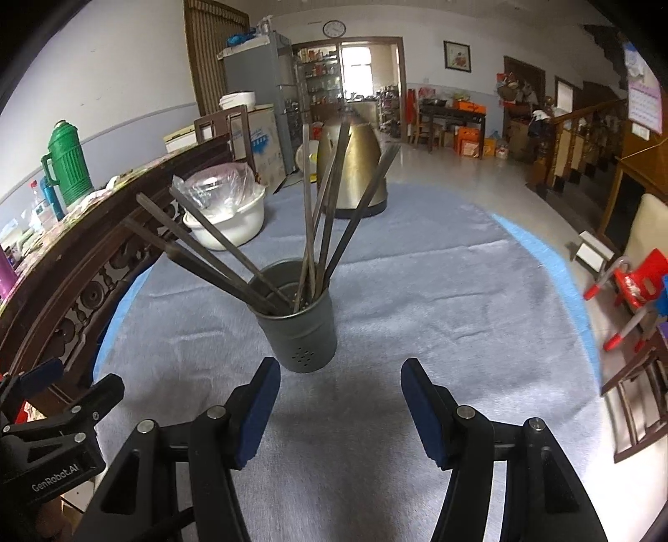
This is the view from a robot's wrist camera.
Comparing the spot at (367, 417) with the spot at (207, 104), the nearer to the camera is the spot at (367, 417).
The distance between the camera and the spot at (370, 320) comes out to 0.32 m.
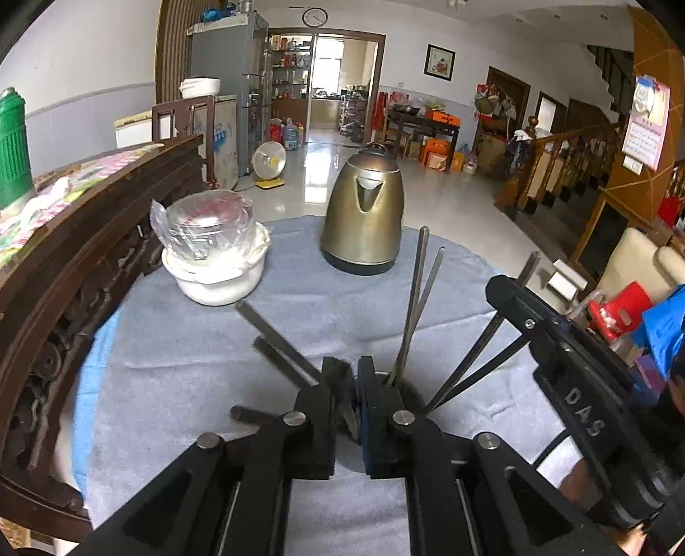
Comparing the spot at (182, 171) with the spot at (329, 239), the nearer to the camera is the spot at (329, 239).
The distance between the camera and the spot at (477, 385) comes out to 0.35 m.
